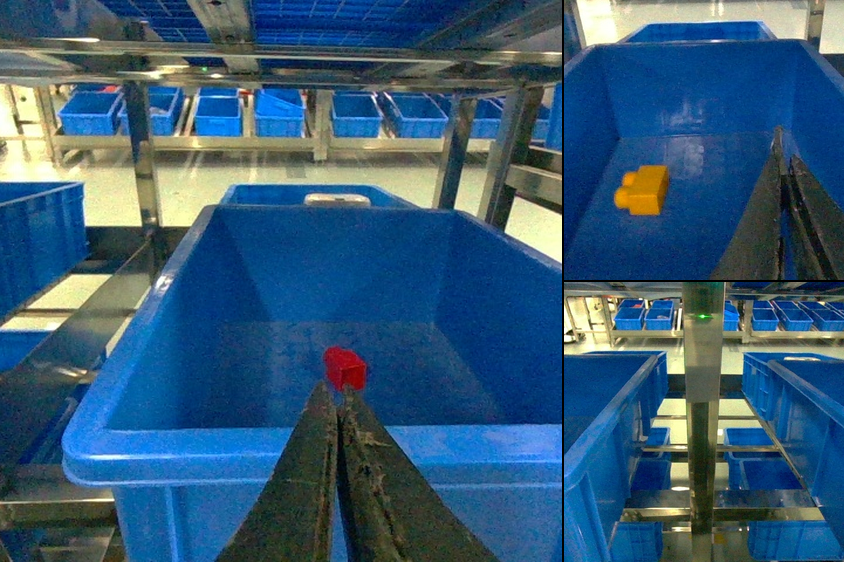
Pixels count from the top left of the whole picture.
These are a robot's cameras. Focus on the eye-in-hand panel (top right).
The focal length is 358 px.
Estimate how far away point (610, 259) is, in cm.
39.7
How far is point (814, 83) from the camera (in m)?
0.500
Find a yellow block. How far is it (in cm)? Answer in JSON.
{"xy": [641, 189], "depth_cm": 45.4}
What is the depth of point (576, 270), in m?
0.383
